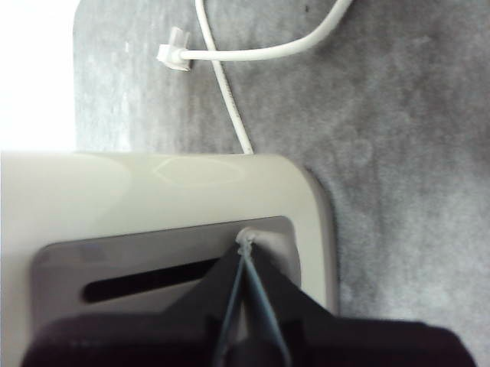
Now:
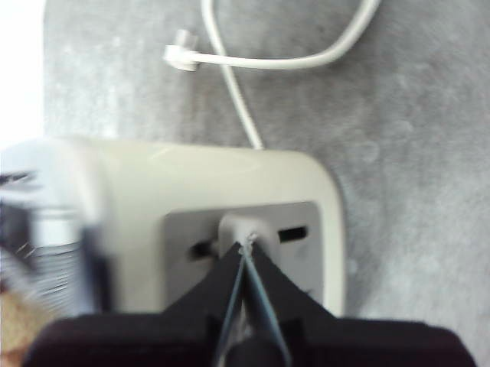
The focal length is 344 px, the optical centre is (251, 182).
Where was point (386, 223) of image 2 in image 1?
[383, 240]
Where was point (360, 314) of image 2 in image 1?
hidden
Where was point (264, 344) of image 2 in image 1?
on the gripper
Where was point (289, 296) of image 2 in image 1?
on the gripper
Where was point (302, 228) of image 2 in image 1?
hidden
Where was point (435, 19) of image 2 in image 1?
out of view
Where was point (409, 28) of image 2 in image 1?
out of view
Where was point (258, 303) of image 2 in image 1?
on the gripper
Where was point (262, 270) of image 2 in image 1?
on the gripper
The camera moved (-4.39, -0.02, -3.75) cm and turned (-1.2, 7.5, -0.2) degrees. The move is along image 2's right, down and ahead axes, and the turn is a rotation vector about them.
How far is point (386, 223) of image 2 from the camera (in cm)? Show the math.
Same point in image 1: (383, 240)
Lens distortion: small
Without the rotation = (383, 240) rotated by (1.2, -7.5, 0.2) degrees = (333, 231)
Parallax in x = 333 − 386 = -53 px
Pixels from centre = 333 − 251 = 82 px
Depth = (focal length × move right − pixels from centre × move ahead) / parallax = (344 × (-4.39) − 82 × (-3.75)) / (-53) = (-1510.16 − (-307.5)) / (-53) = -1202.66 / (-53) = 22.7 cm
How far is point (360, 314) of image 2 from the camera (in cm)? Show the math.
Same point in image 1: hidden, so can't triangulate
Depth ≈ 24.4 cm
